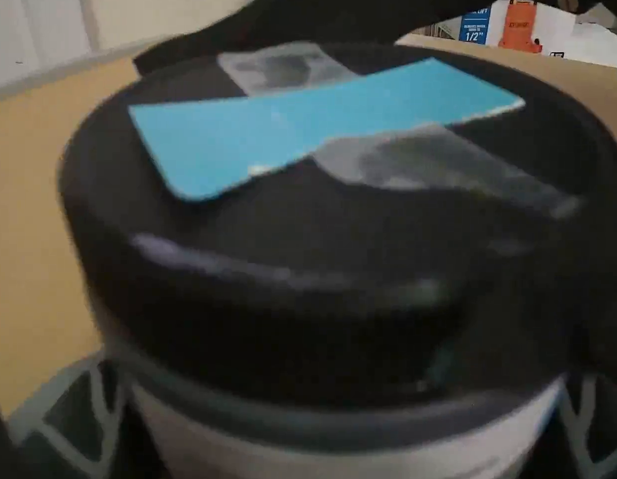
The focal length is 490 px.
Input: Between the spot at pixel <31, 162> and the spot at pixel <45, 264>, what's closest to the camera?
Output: the spot at pixel <45, 264>
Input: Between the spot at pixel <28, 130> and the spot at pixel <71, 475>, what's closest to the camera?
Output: the spot at pixel <71, 475>
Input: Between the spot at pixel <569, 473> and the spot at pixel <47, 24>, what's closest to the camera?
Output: the spot at pixel <569, 473>
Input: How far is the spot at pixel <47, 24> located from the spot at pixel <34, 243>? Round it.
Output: 104 cm
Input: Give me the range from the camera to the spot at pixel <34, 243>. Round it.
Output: 17 cm
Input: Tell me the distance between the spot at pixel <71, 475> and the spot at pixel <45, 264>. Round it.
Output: 11 cm
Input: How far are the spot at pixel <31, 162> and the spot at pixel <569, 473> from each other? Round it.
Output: 24 cm
